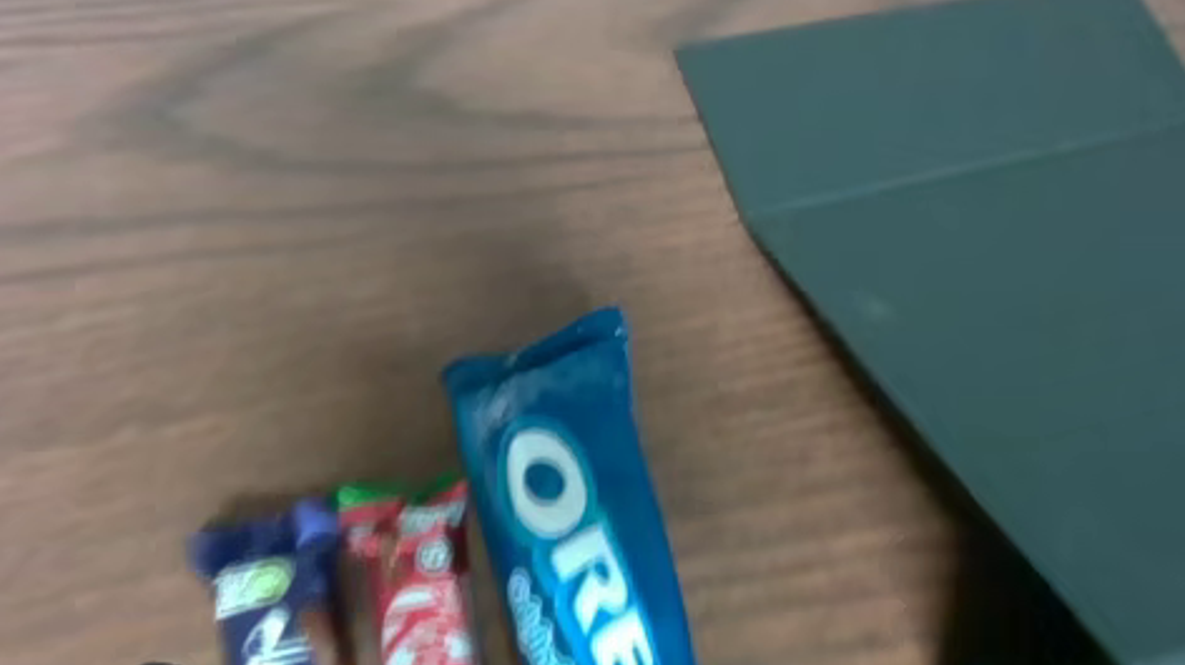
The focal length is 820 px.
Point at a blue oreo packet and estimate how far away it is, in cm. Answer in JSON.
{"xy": [543, 407], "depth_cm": 22.1}
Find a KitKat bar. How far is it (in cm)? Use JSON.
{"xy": [402, 525], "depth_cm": 22.4}
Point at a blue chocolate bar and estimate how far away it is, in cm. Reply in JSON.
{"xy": [264, 560], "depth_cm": 21.5}
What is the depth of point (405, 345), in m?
0.26
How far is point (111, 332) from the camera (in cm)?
25.5
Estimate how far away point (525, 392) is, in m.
0.22
